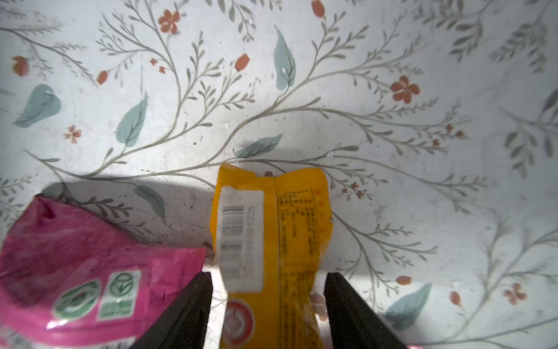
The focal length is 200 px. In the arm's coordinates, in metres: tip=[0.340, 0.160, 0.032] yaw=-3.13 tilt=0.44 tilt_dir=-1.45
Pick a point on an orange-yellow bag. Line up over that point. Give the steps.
Orange-yellow bag: pixel (276, 315)
Spot straight below the gripper: (272, 282)
Offset right in the picture ≈ 0.002 m
Offset up in the picture ≈ -0.001 m
Picture right, in the arm's axes = (cos(yaw), sin(yaw)) = (cos(-3.13), sin(-3.13)) = (-1.000, -0.012)
Picture up, in the arm's axes = (-sin(yaw), cos(yaw)) = (0.012, -1.000)
Move = offset right · picture right + offset up · picture up = 0.002 · (-1.000, -0.012) + (-0.001) · (0.012, -1.000) = (-0.002, 0.001) m
Goal = tip + move = (0.340, 0.160) + (-0.002, 0.001) = (0.338, 0.161) m
Distance to move = √((-0.002)² + 0.001²) = 0.002 m
Lined up already (within 0.02 m)? 0.002 < 0.02, so yes
